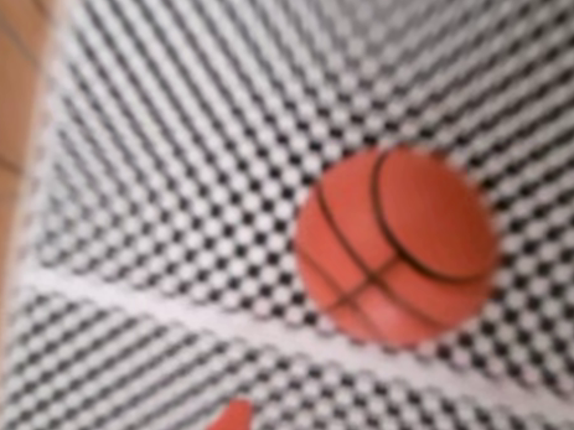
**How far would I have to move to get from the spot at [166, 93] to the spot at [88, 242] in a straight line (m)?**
0.080 meters

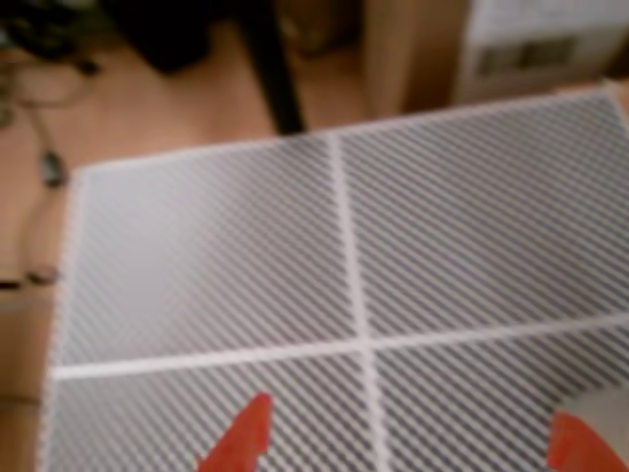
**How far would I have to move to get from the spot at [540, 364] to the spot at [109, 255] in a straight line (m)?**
0.390 meters

